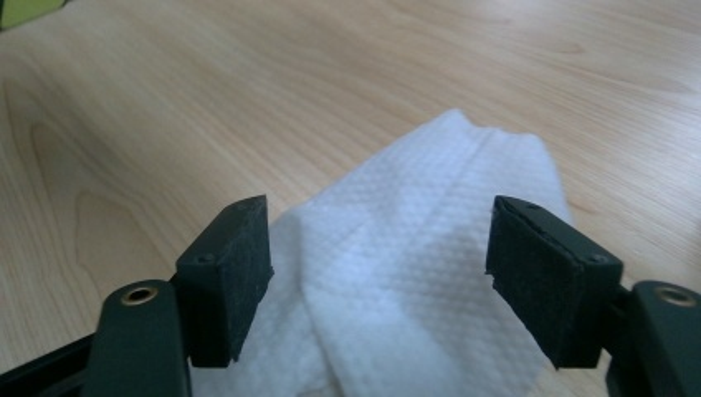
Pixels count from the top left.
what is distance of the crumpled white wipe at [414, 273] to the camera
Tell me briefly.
The crumpled white wipe at [414, 273] sits about 11.6 centimeters away.
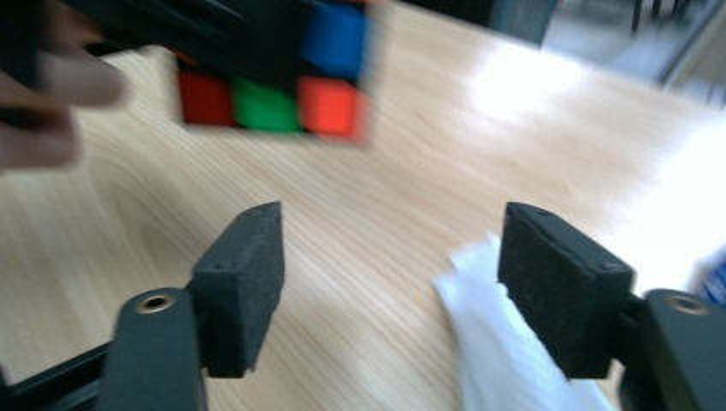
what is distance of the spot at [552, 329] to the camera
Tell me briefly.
The spot at [552, 329] sits about 8.0 centimeters away.
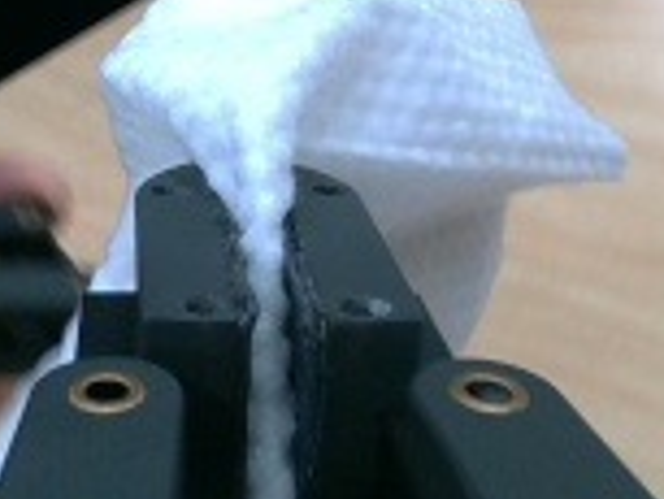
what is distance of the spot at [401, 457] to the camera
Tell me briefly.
The spot at [401, 457] sits about 7.6 centimeters away.
